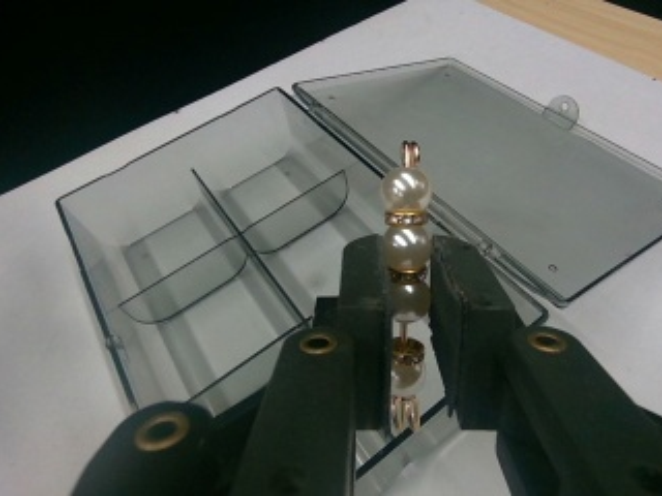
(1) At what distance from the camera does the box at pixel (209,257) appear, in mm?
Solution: approx. 207 millimetres
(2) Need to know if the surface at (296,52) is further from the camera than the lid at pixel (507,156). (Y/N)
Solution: Y
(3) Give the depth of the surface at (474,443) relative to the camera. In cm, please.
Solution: approx. 15.8 centimetres
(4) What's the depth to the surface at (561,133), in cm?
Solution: approx. 24.3 centimetres
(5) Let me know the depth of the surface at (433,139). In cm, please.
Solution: approx. 25.6 centimetres
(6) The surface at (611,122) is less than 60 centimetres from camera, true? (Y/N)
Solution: Y
